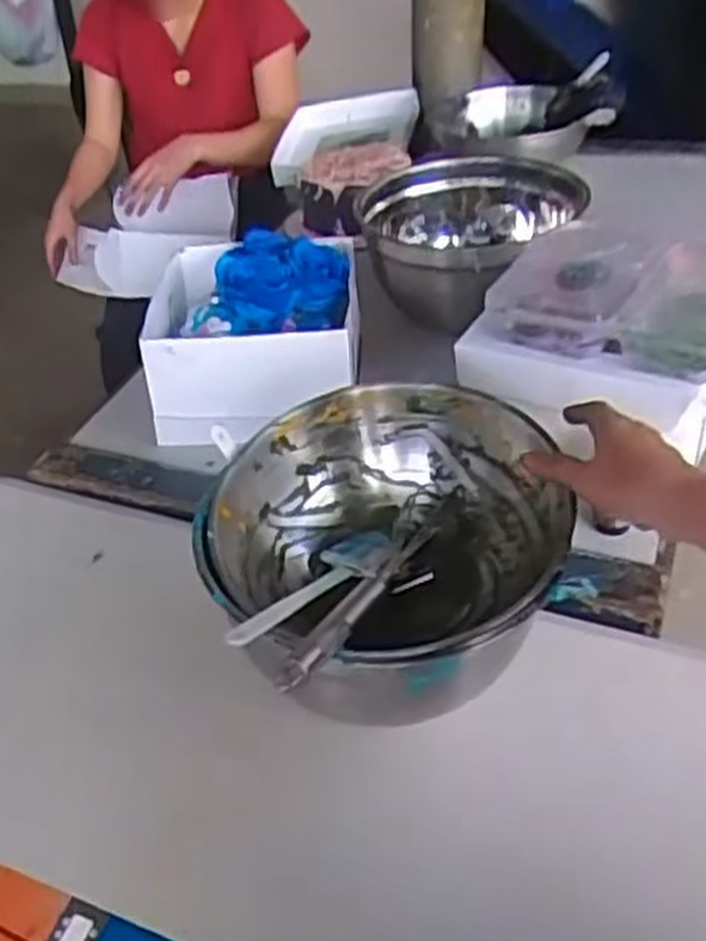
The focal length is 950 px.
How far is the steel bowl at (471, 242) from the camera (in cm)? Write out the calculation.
Edges: (410, 319), (563, 167)
Actual size ≈ 24.6 cm
Size in the image = sqrt((563 - 410)^2 + (319 - 167)^2) = 216 px
Distance from the camera = focal length * actual size / size in the image = 950 * 24.6 / 216 = 108.2 cm
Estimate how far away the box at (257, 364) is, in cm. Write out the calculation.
Edges: (140, 342), (359, 342)
Actual size ≈ 23.3 cm
Size in the image = 359 - 140 = 219 px
Distance from the camera = focal length * actual size / size in the image = 950 * 23.3 / 219 = 101.1 cm
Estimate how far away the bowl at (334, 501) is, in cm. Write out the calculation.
Edges: (192, 549), (570, 549)
Actual size ≈ 27.3 cm
Size in the image = 570 - 192 = 378 px
Distance from the camera = focal length * actual size / size in the image = 950 * 27.3 / 378 = 68.6 cm
